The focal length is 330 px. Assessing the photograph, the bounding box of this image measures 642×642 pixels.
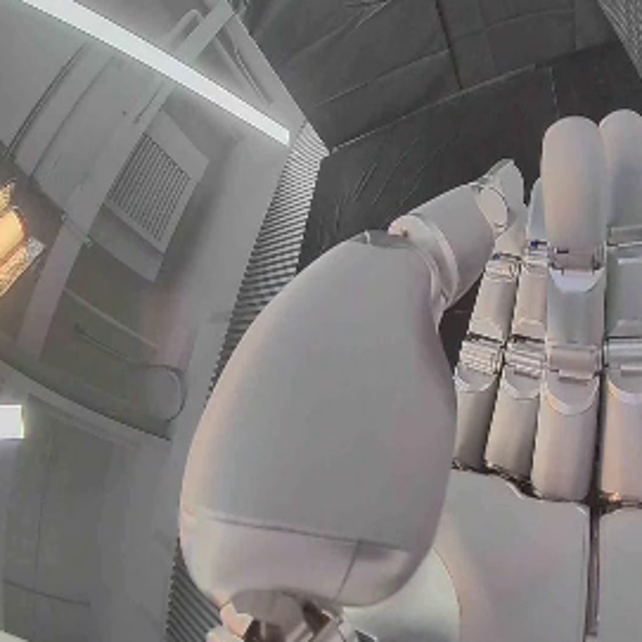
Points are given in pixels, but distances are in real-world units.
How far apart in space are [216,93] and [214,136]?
51.0 centimetres

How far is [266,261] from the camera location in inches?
59.51

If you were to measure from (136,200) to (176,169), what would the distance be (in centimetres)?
28.8

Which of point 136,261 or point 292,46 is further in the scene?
point 136,261

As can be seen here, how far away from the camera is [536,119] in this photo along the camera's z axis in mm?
740

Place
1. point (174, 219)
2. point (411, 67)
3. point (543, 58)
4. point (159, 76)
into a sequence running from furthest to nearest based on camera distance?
point (174, 219)
point (159, 76)
point (411, 67)
point (543, 58)

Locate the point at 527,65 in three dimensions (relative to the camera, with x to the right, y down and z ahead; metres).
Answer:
(0.684, -0.734, 0.814)

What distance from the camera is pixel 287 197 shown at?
5.270 feet

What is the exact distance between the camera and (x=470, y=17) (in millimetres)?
790

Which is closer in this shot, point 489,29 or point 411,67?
point 489,29

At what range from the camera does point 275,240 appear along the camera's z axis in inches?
59.93

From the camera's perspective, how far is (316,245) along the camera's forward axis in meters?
1.27

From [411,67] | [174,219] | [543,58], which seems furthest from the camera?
[174,219]

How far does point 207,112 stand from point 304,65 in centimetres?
104.5

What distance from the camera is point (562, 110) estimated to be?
0.67m

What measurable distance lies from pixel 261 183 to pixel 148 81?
2.692ft

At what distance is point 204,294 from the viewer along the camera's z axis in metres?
1.72

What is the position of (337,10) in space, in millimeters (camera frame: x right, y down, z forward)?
(1, -885, 953)

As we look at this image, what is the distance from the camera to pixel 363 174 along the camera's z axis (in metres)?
1.24

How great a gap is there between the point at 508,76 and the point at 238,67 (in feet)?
7.46

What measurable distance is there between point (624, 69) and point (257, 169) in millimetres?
1962

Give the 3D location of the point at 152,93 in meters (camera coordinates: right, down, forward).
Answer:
(-0.878, -0.833, 1.364)

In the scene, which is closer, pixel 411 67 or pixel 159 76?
pixel 411 67
